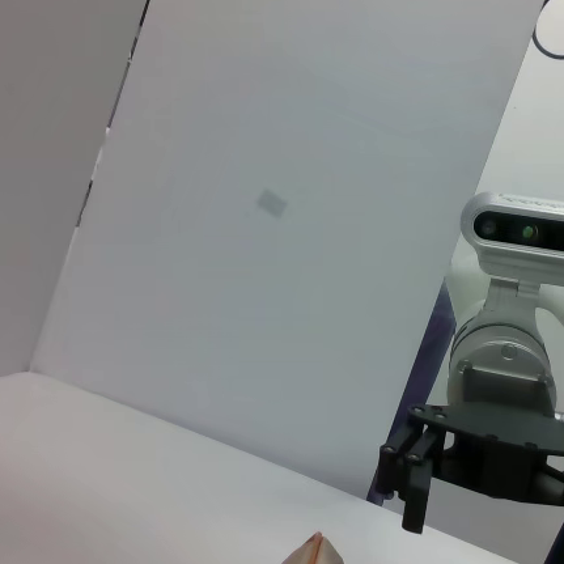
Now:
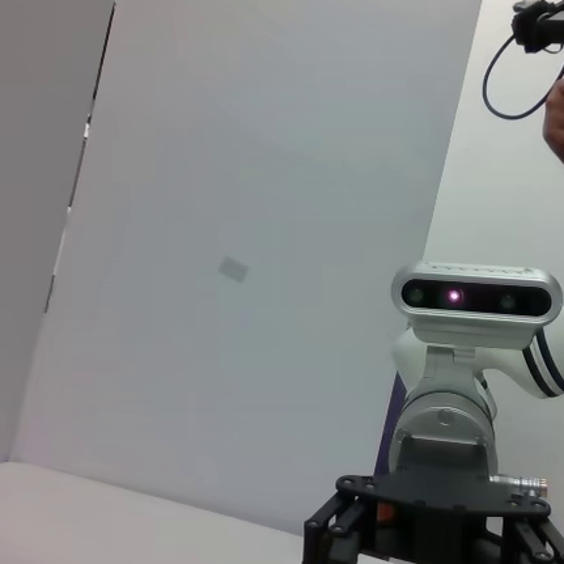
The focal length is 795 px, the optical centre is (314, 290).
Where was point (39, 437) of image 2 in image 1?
[60, 351]
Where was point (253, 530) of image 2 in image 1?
[265, 467]
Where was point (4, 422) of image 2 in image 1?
[27, 331]
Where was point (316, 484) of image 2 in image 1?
[332, 429]
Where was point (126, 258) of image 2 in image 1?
[163, 180]
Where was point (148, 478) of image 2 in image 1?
[165, 403]
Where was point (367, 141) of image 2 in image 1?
[424, 84]
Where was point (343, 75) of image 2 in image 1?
[408, 10]
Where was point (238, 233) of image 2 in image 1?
[281, 166]
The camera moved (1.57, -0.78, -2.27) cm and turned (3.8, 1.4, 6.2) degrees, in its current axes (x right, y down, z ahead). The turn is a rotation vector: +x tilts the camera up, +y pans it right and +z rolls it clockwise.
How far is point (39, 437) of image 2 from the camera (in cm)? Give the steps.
In image 1: (60, 351)
Lens distortion: small
Corrected for the turn = (60, 351) rotated by (-3.8, -1.4, -6.2) degrees = (47, 434)
Shift in x = 47 - 39 = 8 px, too small to triangulate
Depth by eye ≈ 91.7 cm
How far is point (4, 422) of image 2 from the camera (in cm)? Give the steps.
In image 1: (27, 331)
Lens distortion: small
Corrected for the turn = (27, 331) rotated by (-3.8, -1.4, -6.2) degrees = (12, 417)
Shift in x = 12 - 4 = 8 px, too small to triangulate
Depth by eye ≈ 88.8 cm
